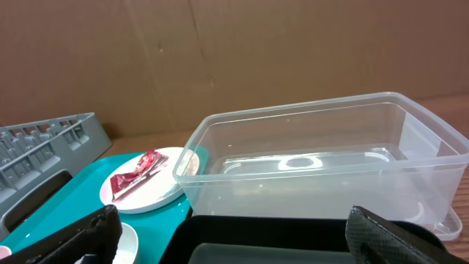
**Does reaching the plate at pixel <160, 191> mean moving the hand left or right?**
Left

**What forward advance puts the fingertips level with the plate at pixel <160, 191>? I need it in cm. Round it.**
27 cm

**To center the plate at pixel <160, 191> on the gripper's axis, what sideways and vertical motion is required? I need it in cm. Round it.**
Left 13 cm and down 21 cm

